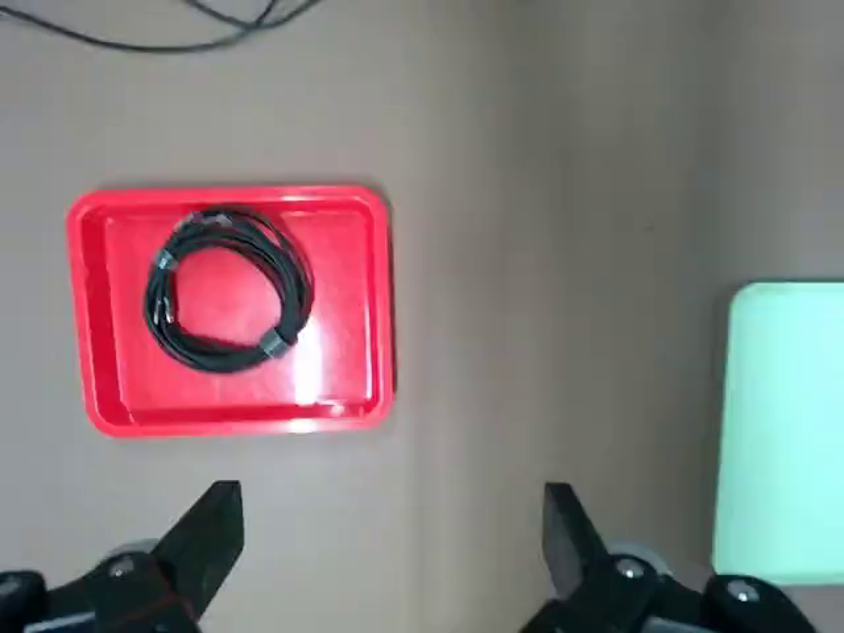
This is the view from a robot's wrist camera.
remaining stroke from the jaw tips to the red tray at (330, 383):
42.4 cm
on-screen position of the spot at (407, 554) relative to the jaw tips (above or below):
below
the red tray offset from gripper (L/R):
left 10.7 cm
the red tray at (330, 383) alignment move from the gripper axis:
left 10.7 cm / down 7.2 cm
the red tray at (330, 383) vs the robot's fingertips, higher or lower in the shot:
higher
